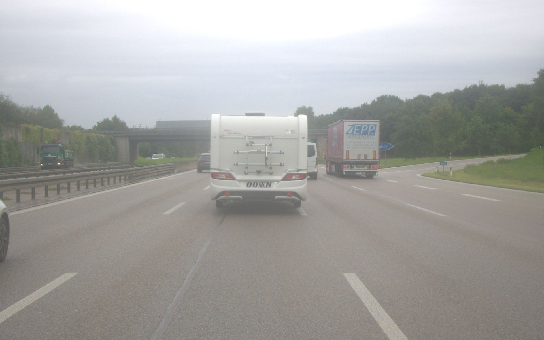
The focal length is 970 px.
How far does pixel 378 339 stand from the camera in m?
7.97

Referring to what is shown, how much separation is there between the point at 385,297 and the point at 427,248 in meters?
5.59

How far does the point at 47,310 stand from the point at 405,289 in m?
4.08

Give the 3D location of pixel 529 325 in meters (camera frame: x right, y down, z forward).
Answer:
(2.36, 1.44, 8.87)

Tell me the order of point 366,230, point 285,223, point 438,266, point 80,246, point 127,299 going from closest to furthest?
point 127,299 → point 438,266 → point 80,246 → point 366,230 → point 285,223

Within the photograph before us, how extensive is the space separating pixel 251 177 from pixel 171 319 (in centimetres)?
1415

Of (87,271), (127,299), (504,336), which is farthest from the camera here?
(87,271)

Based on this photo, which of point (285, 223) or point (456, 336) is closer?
point (456, 336)

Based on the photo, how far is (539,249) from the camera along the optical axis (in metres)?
15.8

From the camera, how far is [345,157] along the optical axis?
69.2 m

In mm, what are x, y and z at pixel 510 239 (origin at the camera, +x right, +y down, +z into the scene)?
(4385, 1313, 17670)

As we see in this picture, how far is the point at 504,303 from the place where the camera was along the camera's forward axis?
9930 millimetres

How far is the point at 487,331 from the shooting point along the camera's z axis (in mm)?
8421

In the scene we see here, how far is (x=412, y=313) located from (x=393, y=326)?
0.81m

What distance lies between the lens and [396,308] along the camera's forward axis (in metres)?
9.62

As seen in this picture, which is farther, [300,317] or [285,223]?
[285,223]

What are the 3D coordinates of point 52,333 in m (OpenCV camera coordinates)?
(-1.83, 1.39, 8.18)

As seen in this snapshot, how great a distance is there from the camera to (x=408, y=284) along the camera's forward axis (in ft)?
37.7

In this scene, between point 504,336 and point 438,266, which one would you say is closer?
point 504,336

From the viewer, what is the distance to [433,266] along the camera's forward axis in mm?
13321

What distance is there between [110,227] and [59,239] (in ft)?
8.82

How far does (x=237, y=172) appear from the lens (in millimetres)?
23059

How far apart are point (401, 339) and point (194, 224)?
12895mm
